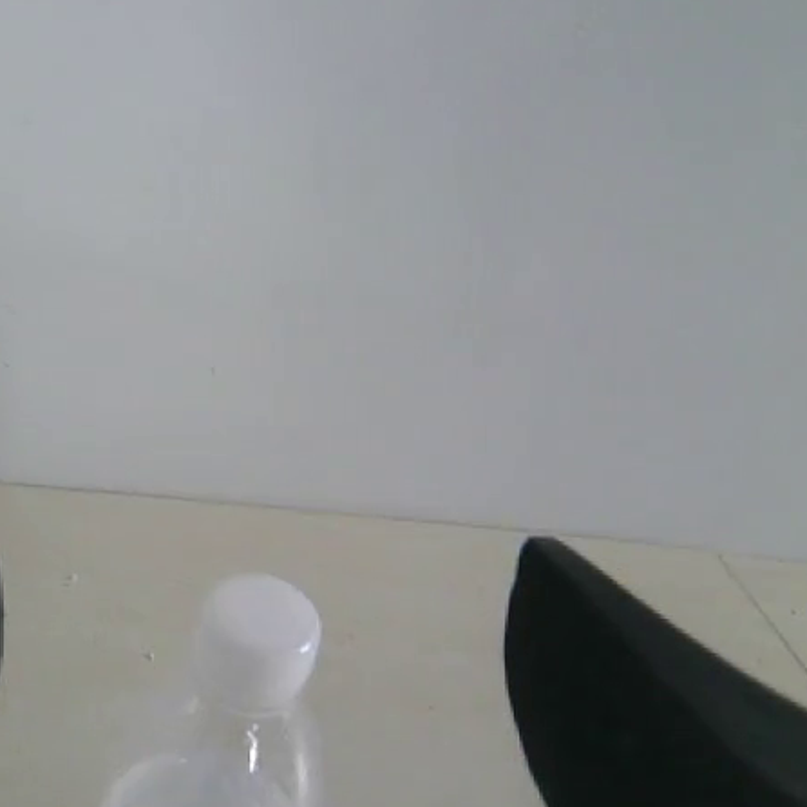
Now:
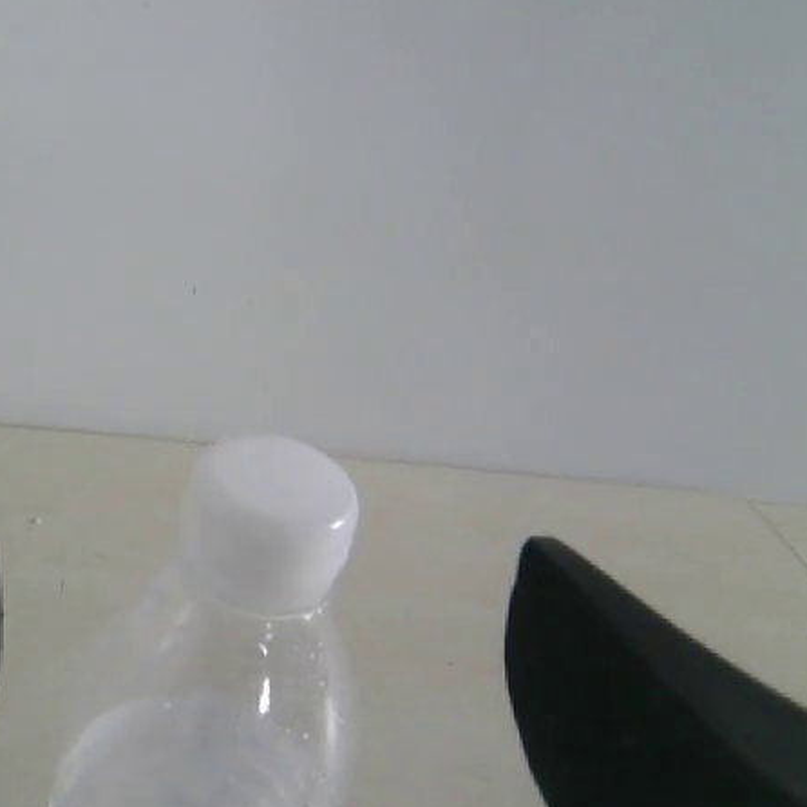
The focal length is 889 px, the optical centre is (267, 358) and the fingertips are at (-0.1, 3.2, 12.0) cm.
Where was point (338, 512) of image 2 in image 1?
[305, 639]
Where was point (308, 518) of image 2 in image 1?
[282, 646]
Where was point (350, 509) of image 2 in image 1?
[314, 634]
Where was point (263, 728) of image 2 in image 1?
[254, 781]
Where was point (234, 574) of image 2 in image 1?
[227, 683]
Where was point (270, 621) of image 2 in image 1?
[254, 718]
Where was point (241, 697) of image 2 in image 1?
[239, 757]
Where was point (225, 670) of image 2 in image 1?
[225, 736]
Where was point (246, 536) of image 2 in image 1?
[236, 658]
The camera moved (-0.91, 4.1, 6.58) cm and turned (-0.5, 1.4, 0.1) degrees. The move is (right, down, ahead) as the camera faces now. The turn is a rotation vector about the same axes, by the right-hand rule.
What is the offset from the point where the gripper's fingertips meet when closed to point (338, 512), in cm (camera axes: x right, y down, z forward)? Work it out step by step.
In image 1: (305, 639)
Lens distortion: small
Without the rotation = (305, 639) rotated by (0.5, -1.4, -0.1) degrees = (284, 630)
Parallax in y = 630 - 512 = 118 px
Pixels from centre = 630 - 358 = 272 px
Depth = (focal length * move down - pixels from centre * move ahead) / parallax = (889 * 4.1 - 272 * 6.58) / 118 = (3644.9 - 1789.76) / 118 = 1855.14 / 118 = 15.7 cm
Right of the camera = (x - centre x) * depth / focal length = (338 - 267) * 15.7 / 889 = 1.3 cm
Down from the camera = (y - centre y) * depth / focal length = (512 - 358) * 15.7 / 889 = 2.7 cm
Offset = (right, down, depth) - fingertips = (1.3, 2.7, 15.7) - (-0.1, 3.2, 12.0) = (1.4, -0.5, 3.7) cm
Between the fingers? no
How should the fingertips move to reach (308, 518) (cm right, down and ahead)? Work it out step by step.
In image 1: (282, 646)
Lens distortion: small
Without the rotation = (282, 646) rotated by (0.5, -1.4, -0.1) degrees = (261, 637)
Parallax in y = 637 - 518 = 119 px
Pixels from centre = 637 - 358 = 279 px
Depth = (focal length * move down - pixels from centre * move ahead) / parallax = (889 * 4.1 - 279 * 6.58) / 119 = (3644.9 - 1835.82) / 119 = 1809.08 / 119 = 15.2 cm
Right of the camera = (x - centre x) * depth / focal length = (308 - 267) * 15.2 / 889 = 0.7 cm
Down from the camera = (y - centre y) * depth / focal length = (518 - 358) * 15.2 / 889 = 2.7 cm
Offset = (right, down, depth) - fingertips = (0.7, 2.7, 15.2) - (-0.1, 3.2, 12.0) = (0.8, -0.5, 3.2) cm
Between the fingers? no
